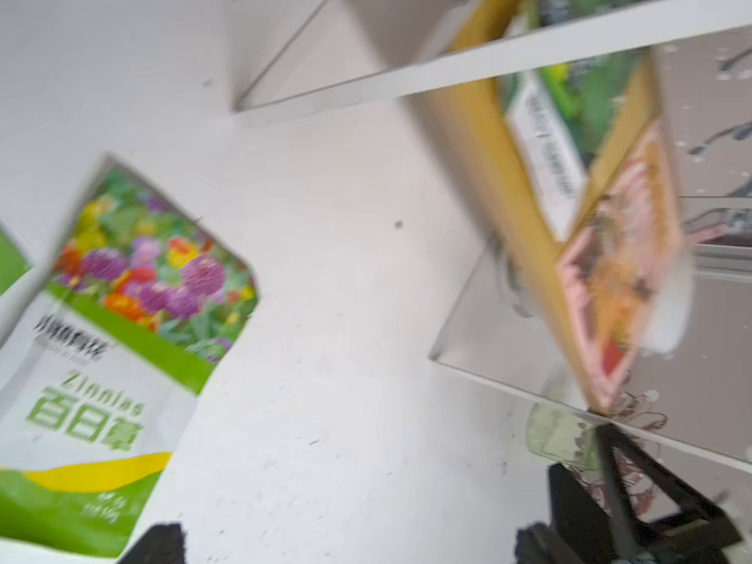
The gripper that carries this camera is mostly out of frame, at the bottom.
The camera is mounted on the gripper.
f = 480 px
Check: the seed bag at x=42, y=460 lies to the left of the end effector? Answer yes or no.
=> yes
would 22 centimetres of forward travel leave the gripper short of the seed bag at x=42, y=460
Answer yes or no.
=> no
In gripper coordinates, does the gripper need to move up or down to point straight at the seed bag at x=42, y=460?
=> down
